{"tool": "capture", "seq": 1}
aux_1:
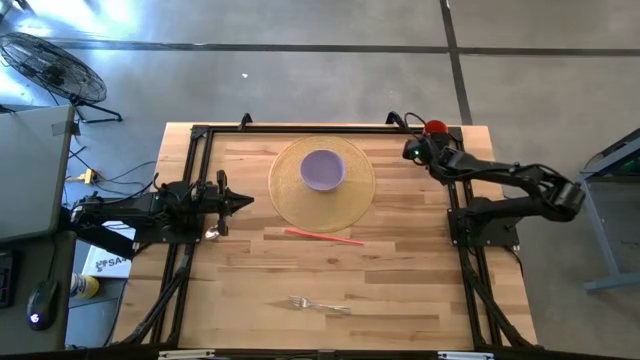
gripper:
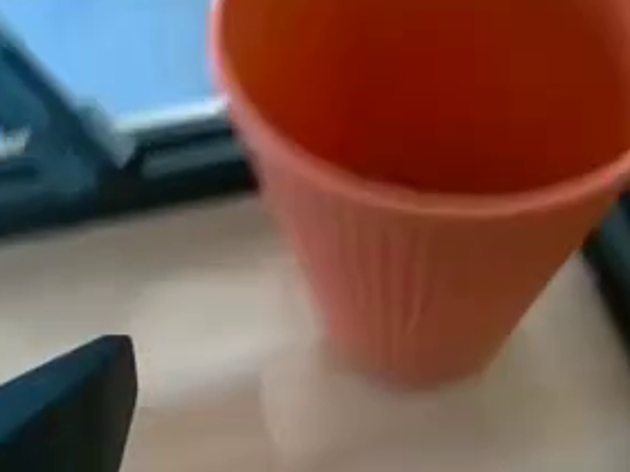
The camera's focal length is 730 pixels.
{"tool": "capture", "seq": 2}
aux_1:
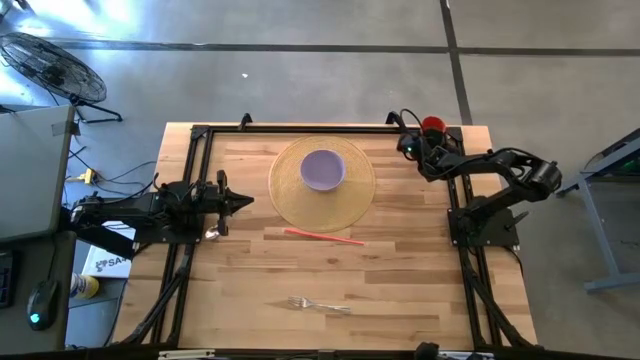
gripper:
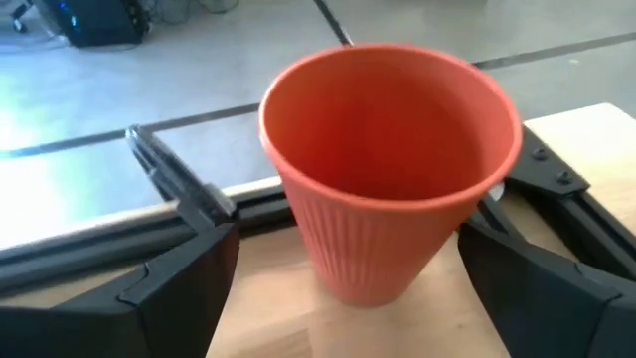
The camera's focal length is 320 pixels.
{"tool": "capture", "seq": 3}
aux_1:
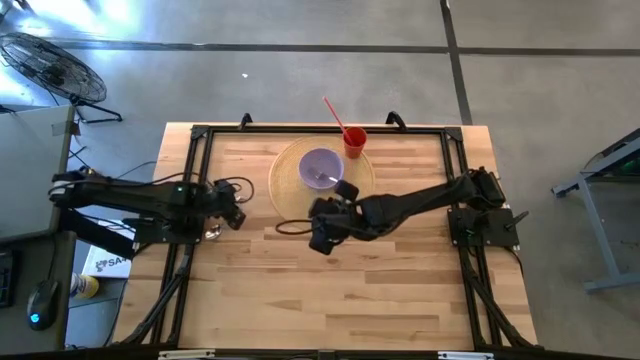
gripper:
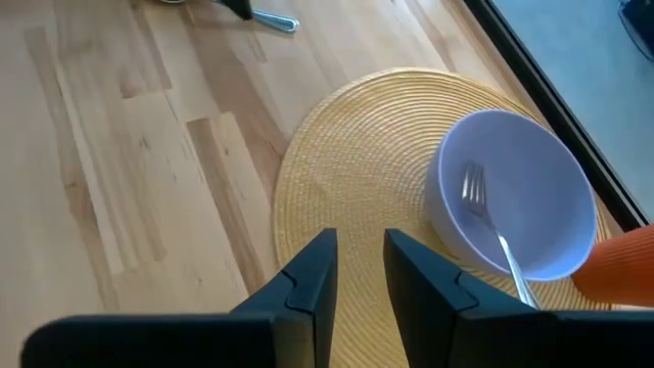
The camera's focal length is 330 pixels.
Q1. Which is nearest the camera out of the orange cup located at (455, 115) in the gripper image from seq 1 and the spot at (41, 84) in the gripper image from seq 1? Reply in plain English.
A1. Should be the orange cup located at (455, 115) in the gripper image from seq 1.

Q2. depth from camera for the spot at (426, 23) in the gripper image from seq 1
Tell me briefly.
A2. Around 16.1cm.

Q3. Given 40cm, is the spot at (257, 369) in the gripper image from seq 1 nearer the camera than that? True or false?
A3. True.

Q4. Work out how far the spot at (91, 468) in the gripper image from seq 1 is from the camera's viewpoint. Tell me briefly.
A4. Roughly 9.3cm from the viewpoint.

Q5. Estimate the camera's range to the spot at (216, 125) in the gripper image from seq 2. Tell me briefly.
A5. I'd estimate 158.9cm.

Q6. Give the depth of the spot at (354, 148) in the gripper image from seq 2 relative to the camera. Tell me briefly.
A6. 14.8cm or so.

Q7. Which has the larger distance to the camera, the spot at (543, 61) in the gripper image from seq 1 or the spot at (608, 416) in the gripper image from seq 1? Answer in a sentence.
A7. It's the spot at (608, 416) in the gripper image from seq 1.

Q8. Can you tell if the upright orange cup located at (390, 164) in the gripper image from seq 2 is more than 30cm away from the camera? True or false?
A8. False.

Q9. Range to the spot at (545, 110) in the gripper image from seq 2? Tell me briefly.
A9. It's 158.4cm away.

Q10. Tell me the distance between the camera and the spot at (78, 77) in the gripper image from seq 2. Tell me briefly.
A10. Around 191.5cm.

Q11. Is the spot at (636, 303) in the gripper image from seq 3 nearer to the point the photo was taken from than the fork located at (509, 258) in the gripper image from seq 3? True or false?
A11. False.

